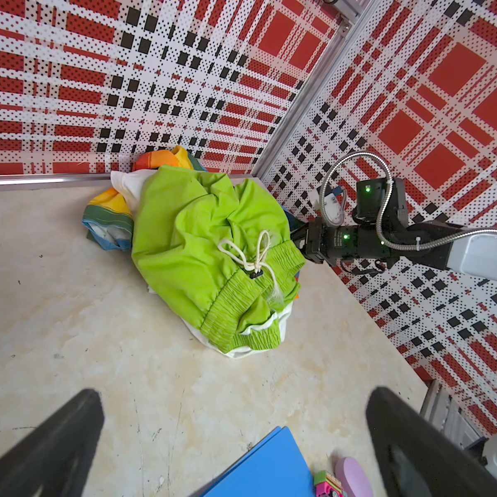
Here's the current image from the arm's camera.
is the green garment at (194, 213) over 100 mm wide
Yes.
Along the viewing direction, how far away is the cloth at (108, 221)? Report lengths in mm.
426 mm.
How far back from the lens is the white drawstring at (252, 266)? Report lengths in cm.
39.9 cm.
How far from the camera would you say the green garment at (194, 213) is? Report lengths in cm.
38.4 cm.
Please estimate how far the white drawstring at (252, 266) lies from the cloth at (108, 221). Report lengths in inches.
9.0 in.
